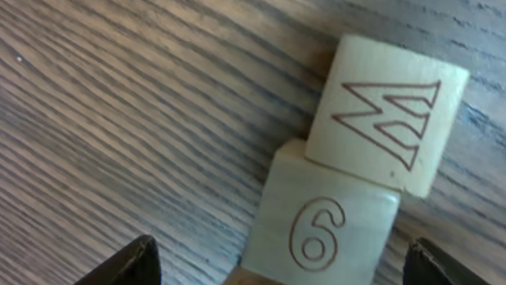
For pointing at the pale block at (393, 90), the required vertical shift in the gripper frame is up.
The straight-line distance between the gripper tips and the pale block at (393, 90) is 0.046 m.
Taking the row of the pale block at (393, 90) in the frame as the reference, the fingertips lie below it.
